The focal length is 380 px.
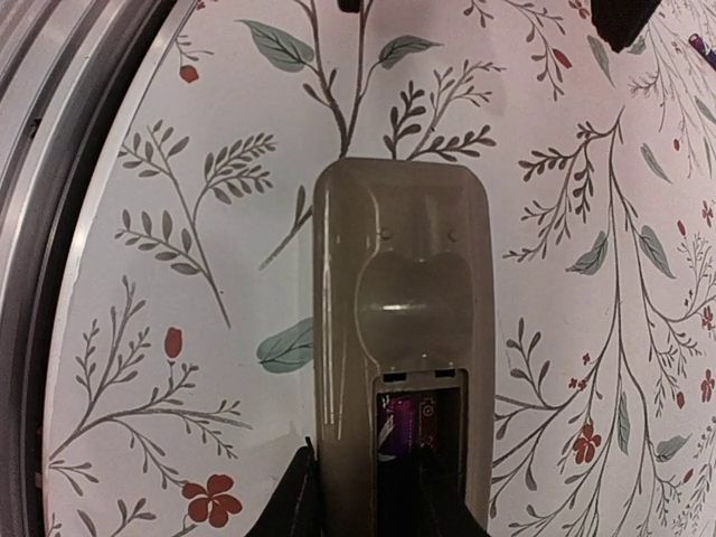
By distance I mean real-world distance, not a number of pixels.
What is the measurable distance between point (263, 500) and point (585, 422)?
11.5 centimetres

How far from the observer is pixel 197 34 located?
112mm

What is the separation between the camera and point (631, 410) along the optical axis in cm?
12.2

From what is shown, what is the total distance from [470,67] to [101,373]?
0.164 meters

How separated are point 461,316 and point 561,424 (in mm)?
69

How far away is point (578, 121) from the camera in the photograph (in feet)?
0.443

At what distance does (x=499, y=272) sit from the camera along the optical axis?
0.118 meters

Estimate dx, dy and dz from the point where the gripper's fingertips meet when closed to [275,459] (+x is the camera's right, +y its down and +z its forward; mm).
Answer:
(-25, 3, 5)

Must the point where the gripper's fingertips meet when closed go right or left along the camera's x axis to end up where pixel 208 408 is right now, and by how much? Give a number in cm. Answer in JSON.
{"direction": "left", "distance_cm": 4.4}

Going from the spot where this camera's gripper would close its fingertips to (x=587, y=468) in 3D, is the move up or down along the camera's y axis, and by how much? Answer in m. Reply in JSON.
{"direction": "down", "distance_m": 0.026}

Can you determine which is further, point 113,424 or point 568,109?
point 568,109

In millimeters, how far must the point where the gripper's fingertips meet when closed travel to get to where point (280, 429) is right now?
25

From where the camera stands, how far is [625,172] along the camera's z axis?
0.448ft

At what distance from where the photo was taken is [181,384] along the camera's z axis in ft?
0.317

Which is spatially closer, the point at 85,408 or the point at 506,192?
the point at 85,408

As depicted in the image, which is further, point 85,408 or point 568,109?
point 568,109

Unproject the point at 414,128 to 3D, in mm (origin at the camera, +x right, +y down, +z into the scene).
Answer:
(18, -45, 120)

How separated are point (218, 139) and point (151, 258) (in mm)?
42

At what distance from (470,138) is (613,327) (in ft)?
0.297

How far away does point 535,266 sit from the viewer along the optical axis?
12.1cm

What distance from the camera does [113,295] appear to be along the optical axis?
3.79 inches

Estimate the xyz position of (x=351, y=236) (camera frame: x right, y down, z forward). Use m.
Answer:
(-0.002, -0.007, 0.090)

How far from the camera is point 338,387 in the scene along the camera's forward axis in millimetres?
85

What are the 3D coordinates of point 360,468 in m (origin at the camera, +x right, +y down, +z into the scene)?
(0.000, 0.048, 0.082)

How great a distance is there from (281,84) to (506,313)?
0.343ft
